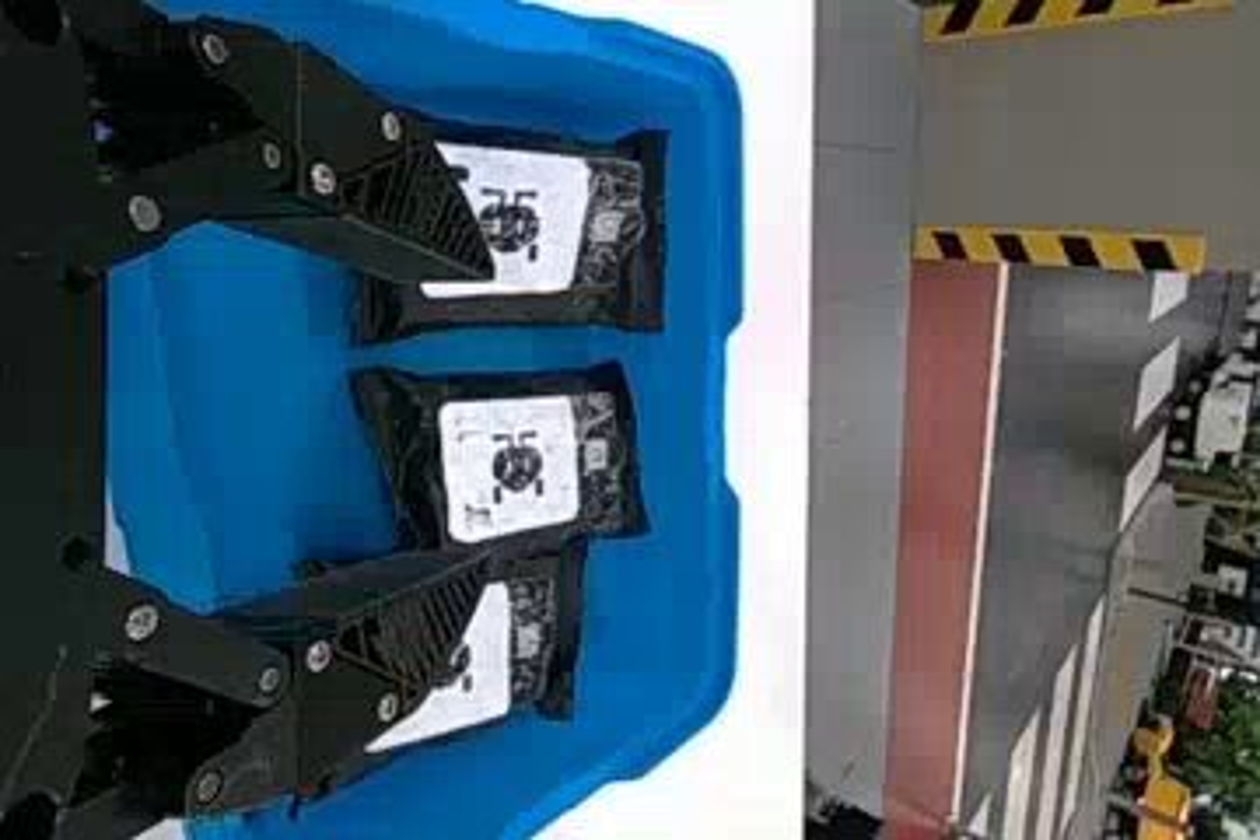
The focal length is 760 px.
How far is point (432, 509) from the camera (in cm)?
28.8
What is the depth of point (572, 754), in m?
0.342
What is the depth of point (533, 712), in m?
0.361
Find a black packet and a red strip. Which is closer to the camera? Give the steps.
Black packet: pixel (565, 194), depth ≈ 30.2 cm
Red strip: pixel (957, 288), depth ≈ 281.4 cm
Comparison: 30.2 < 281.4
Answer: black packet
